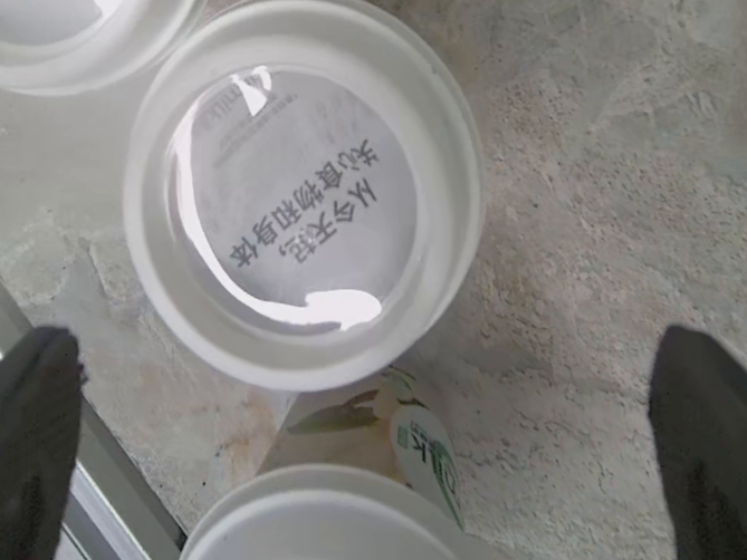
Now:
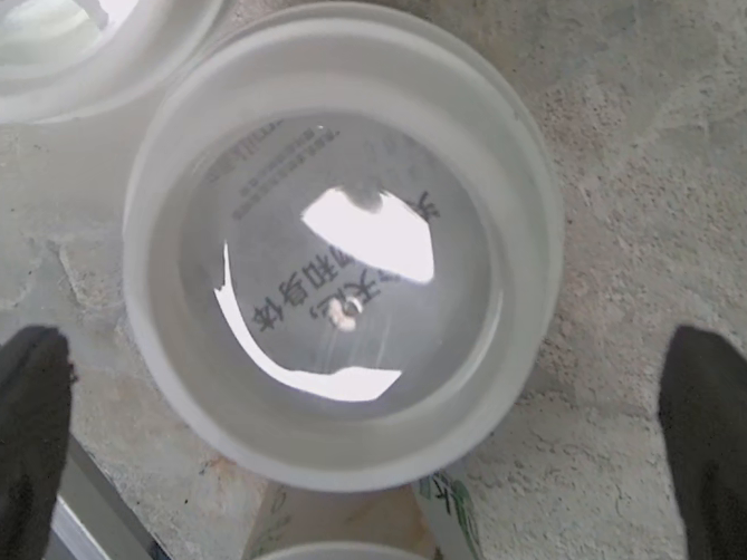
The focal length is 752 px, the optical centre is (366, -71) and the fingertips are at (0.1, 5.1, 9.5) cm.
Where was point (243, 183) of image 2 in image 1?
[220, 138]
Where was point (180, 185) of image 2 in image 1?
[168, 140]
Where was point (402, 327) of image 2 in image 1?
[353, 260]
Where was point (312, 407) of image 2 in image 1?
[279, 328]
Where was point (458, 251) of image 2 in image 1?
[393, 190]
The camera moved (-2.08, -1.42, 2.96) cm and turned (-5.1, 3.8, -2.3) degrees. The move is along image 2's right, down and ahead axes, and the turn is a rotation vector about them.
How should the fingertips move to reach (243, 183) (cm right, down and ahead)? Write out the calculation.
Match in image 1: (220, 138)
Lens distortion: small
Corrected for the turn = (220, 138) rotated by (5.1, -3.8, 2.3) degrees = (164, 63)
Parallax in y = 63 - 183 = -120 px
Pixels from centre = 63 - (-71) = 134 px
Depth = (focal length * move down - pixels from centre * move ahead) / parallax = (752 * (-1.42) - 134 * 2.96) / (-120) = (-1067.84 - 396.64) / (-120) = -1464.48 / (-120) = 12.2 cm
Right of the camera ≈ -2.0 cm
Down from the camera ≈ 3.8 cm
Offset = (right, down, depth) - fingertips = (-2.0, 3.8, 12.2) - (0.1, 5.1, 9.5) = (-2.1, -1.3, 2.7) cm
Between the fingers? no
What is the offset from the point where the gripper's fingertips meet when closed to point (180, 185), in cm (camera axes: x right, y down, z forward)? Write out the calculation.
Match in image 1: (168, 140)
Lens distortion: small
Corrected for the turn = (168, 140) rotated by (5.1, -3.8, 2.3) degrees = (111, 64)
Parallax in y = 64 - 185 = -121 px
Pixels from centre = 64 - (-71) = 135 px
Depth = (focal length * move down - pixels from centre * move ahead) / parallax = (752 * (-1.42) - 135 * 2.96) / (-121) = (-1067.84 - 399.6) / (-121) = -1467.44 / (-121) = 12.1 cm
Right of the camera ≈ -3.0 cm
Down from the camera ≈ 3.8 cm
Offset = (right, down, depth) - fingertips = (-3.0, 3.8, 12.1) - (0.1, 5.1, 9.5) = (-3.1, -1.3, 2.6) cm
Between the fingers? no
